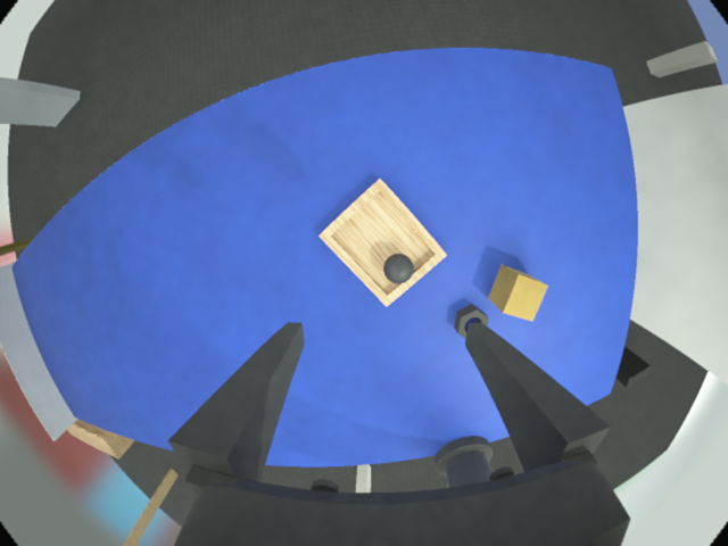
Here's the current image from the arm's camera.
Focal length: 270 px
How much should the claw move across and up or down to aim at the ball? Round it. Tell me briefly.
Translate 2cm right and 0cm up.

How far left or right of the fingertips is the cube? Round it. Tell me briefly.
Estimate: 13cm right.

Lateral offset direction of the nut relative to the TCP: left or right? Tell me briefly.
Right, that's it.

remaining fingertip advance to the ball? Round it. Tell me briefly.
Something like 12cm.

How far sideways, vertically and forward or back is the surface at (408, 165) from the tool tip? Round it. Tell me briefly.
3cm right, 9cm up and 15cm forward, gripper frame.

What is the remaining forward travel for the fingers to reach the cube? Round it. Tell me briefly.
About 10cm along the axis.

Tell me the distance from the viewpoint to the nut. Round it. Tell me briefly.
26cm or so.

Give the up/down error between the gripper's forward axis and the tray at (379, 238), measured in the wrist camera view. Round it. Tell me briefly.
I'd say 2cm up.

